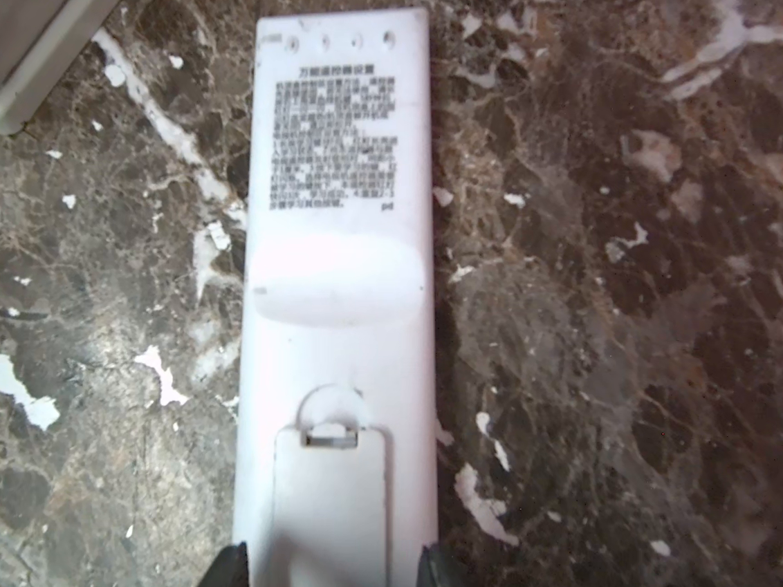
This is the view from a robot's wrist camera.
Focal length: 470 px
Wrist-cam up/down from the gripper's centerline toward the black-and-white label at (331, 162):
up
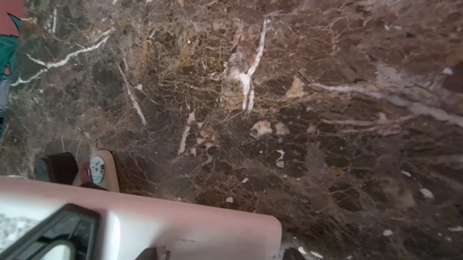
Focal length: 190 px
Wrist-cam up/down from the gripper's centerline toward the marble at (296, 95):
up
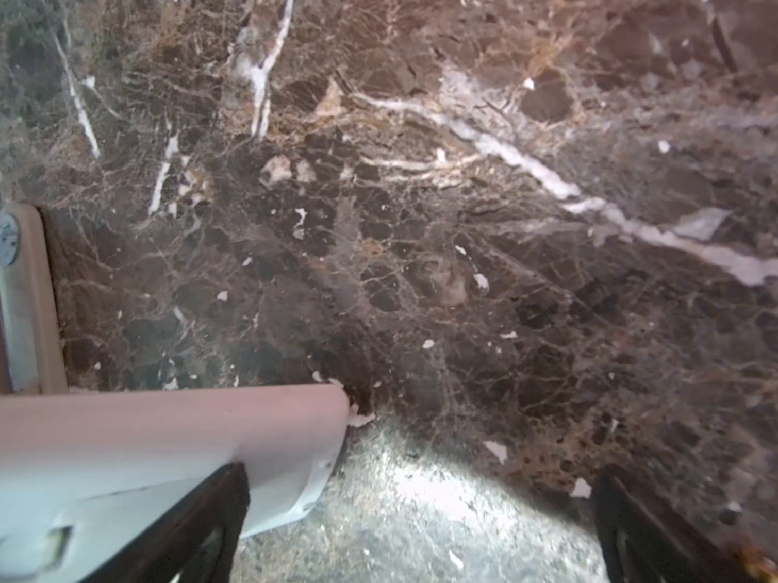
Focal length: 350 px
Wrist-cam up/down from the gripper's centerline toward the marble at (333, 242):
up
